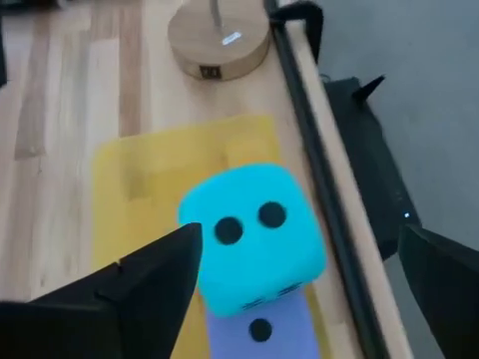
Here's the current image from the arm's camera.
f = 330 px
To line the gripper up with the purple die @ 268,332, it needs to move 0.5 inches left.
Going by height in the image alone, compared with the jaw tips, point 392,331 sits lower.
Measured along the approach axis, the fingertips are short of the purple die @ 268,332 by 3.6 inches.
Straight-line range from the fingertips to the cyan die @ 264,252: 3.3 inches.
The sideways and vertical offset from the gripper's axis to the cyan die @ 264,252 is 0.6 inches left and 2.0 inches down.
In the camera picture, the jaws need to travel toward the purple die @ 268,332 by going down.
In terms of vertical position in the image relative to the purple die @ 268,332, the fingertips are further up.
